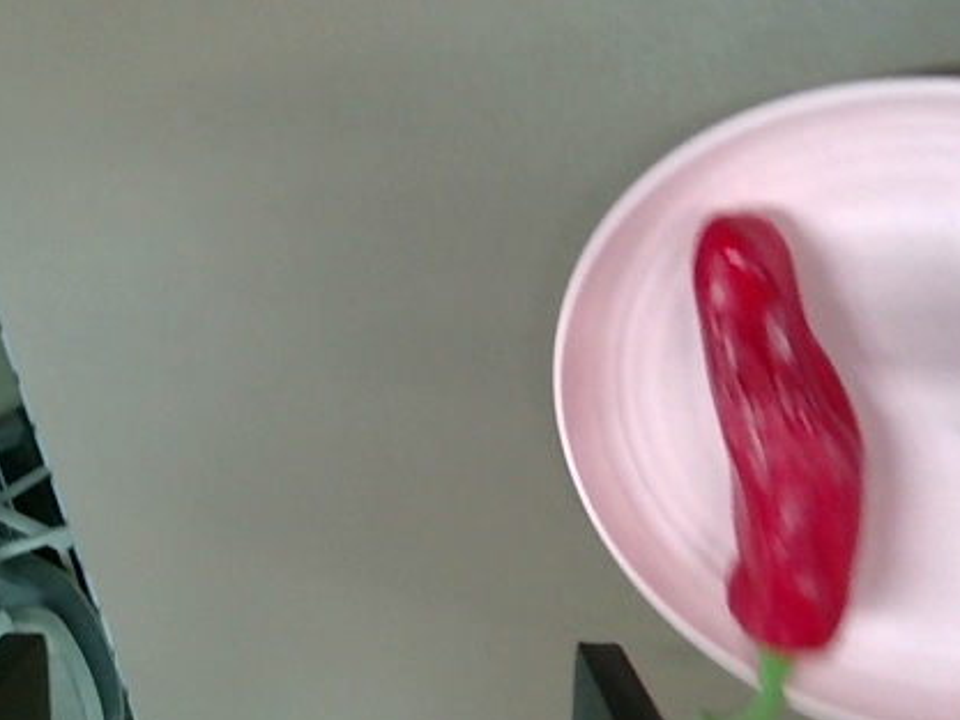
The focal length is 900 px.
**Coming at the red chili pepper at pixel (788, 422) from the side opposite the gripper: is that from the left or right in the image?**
right

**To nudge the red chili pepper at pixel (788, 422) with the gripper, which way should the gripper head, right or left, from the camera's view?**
right

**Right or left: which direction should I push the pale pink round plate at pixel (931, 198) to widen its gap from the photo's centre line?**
right

